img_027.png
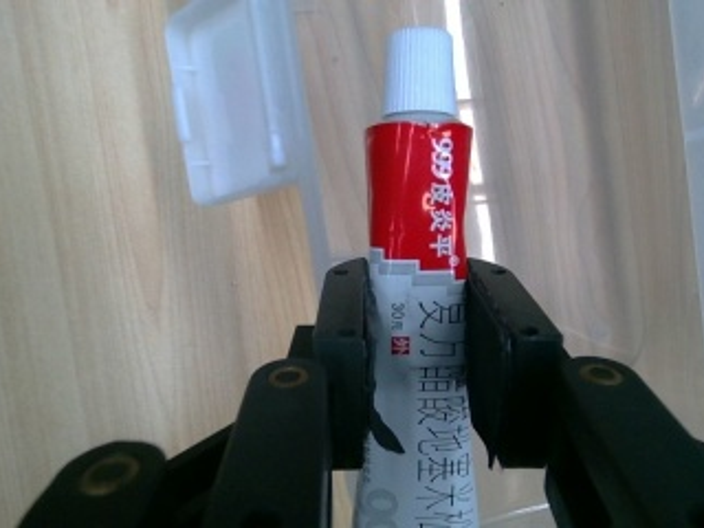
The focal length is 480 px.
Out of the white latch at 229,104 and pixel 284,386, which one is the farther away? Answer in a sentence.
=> It would be the white latch at 229,104.
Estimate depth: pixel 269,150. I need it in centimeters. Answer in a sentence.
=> I'd say 14.2 centimeters.
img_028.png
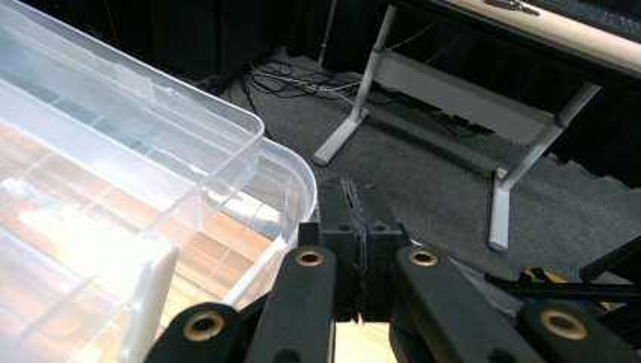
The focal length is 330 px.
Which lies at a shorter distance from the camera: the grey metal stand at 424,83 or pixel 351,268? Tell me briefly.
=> Should be pixel 351,268.
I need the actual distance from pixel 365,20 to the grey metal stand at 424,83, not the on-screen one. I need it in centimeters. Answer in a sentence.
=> I get 54.8 centimeters.
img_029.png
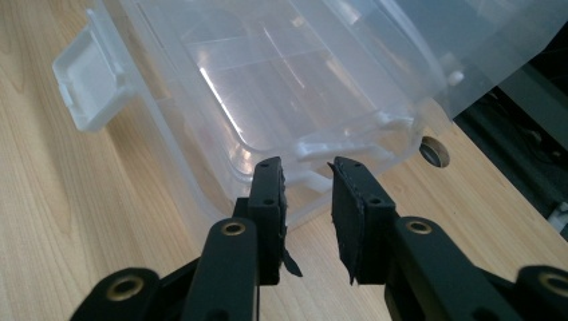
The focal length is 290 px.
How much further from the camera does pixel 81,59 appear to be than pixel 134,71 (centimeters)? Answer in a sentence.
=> My estimate is 3.4 centimeters.
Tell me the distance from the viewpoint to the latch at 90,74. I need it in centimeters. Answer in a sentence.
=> It's 20.7 centimeters away.
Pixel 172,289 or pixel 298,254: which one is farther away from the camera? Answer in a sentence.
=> The farther one is pixel 298,254.
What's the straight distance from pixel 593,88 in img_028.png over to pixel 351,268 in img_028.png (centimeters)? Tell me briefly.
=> approx 140.8 centimeters
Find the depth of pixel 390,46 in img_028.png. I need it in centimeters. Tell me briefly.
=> Depth: 147.3 centimeters.
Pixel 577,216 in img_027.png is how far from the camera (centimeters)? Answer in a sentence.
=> It's roughly 25.4 centimeters from the lens.
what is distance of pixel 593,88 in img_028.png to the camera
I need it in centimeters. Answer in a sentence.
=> The depth is 110.0 centimeters.
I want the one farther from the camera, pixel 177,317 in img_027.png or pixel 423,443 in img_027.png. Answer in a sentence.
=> That's pixel 177,317 in img_027.png.
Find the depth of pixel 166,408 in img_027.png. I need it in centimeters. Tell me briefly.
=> Roughly 23.4 centimeters from the viewpoint.
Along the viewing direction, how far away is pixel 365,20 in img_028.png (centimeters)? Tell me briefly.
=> Looks like 167.9 centimeters.
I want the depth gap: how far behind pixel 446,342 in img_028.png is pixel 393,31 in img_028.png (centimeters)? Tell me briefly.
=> 138.6 centimeters, approximately.
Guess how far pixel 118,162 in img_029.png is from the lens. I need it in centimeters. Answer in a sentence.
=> That's 24.9 centimeters.
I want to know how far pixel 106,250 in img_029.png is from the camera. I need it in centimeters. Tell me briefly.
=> Approximately 21.3 centimeters.
